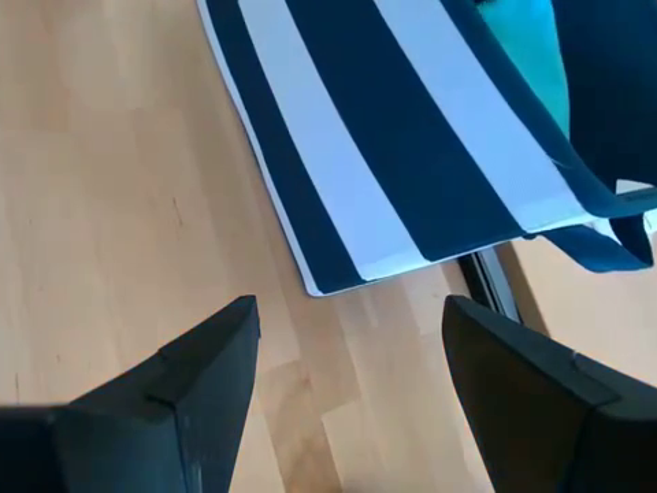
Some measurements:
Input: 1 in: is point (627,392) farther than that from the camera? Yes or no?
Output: yes
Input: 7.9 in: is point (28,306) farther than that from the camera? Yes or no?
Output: yes
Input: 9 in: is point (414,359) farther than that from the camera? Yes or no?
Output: yes
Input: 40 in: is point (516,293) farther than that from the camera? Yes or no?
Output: no
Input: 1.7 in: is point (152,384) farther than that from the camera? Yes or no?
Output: yes
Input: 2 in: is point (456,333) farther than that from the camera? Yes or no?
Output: yes
